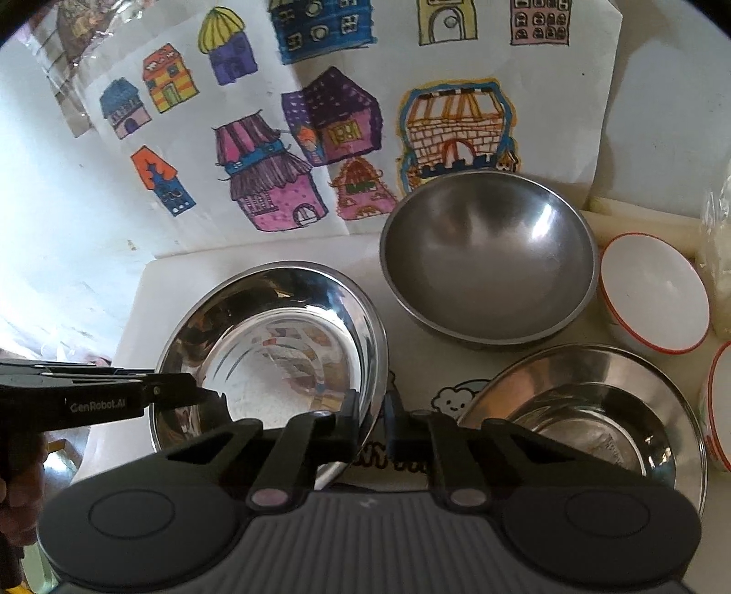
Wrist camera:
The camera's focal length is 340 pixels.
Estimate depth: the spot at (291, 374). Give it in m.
~0.189 m

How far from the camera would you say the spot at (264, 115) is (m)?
~0.193 m

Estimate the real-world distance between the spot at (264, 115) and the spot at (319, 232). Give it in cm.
~11.5 cm

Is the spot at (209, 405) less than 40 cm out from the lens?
Yep

